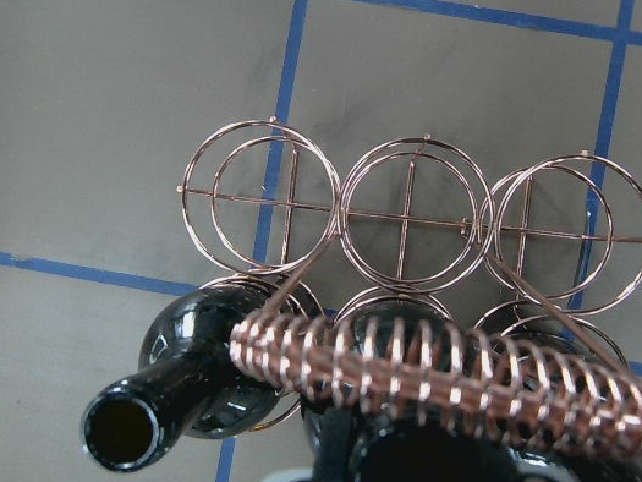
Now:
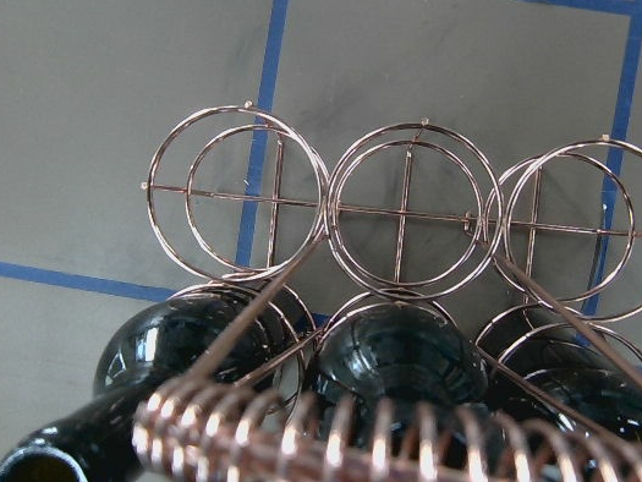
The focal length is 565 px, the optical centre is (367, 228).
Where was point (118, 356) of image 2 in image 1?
[159, 337]
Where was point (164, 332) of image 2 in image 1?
[199, 315]
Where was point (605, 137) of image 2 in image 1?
[584, 152]
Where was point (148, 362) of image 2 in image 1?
[188, 339]
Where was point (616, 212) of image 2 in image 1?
[599, 219]
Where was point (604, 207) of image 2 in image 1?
[588, 214]
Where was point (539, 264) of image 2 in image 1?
[530, 267]
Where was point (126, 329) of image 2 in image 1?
[165, 314]
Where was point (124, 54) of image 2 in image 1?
[153, 70]
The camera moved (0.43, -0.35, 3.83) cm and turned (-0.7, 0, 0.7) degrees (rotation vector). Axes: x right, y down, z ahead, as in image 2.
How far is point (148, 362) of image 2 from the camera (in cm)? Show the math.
Same point in image 1: (188, 339)
Lens distortion: small
Without the rotation = (188, 339) rotated by (0.7, 0, -0.7) degrees = (190, 334)
Shift in x = 190 − 148 = 42 px
Pixels from centre = 190 − 367 = -177 px
Depth = (focal length × move right − pixels from centre × move ahead) / shift = (565 × 0.43 − (-177) × 3.83) / 42 = (242.95 − (-677.91)) / 42 = 920.86 / 42 = 21.9 cm
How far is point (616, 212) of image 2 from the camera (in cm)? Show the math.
Same point in image 1: (599, 219)
Lens distortion: small
Without the rotation = (599, 219) rotated by (0.7, 0, -0.7) degrees = (599, 209)
Shift in x = 599 − 616 = -17 px
Pixels from centre = 599 − 367 = 232 px
Depth = (focal length × move right − pixels from centre × move ahead) / shift = (565 × 0.43 − 232 × 3.83) / (-17) = (242.95 − 888.56) / (-17) = -645.61 / (-17) = 38.0 cm
